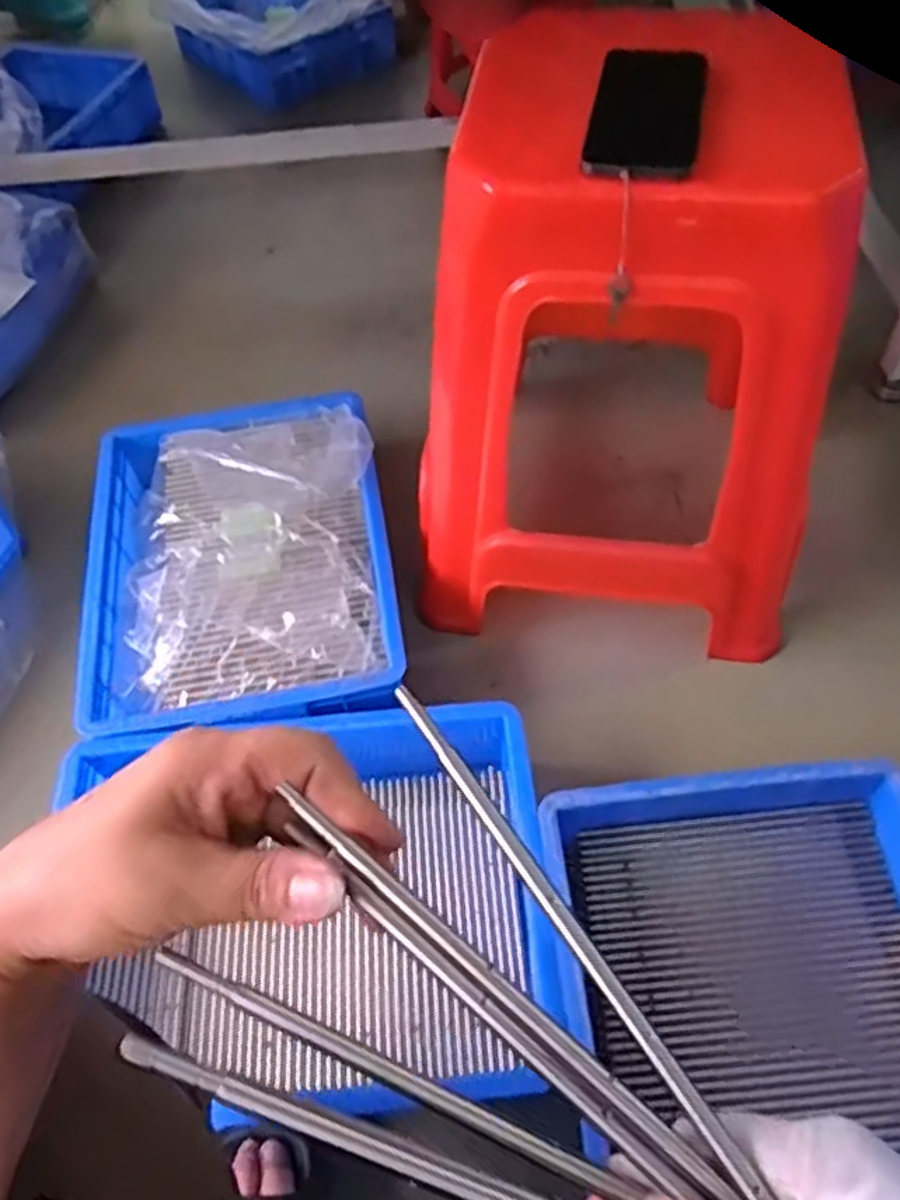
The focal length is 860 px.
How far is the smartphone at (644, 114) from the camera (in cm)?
59.8
